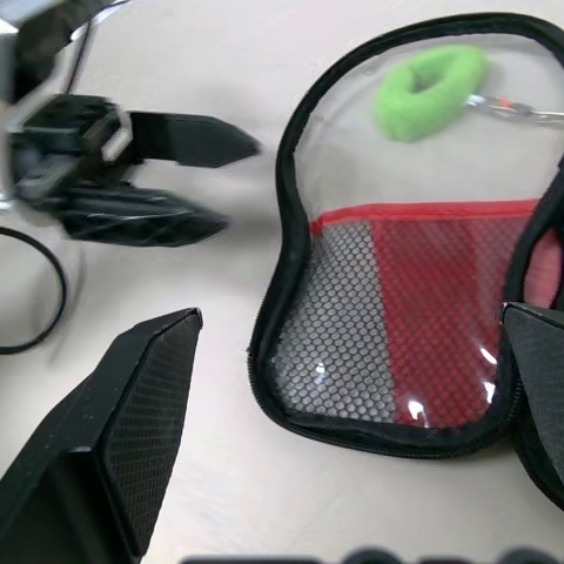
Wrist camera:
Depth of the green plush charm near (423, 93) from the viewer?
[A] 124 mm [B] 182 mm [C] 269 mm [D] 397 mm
C

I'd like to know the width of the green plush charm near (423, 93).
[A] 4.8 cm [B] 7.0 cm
B

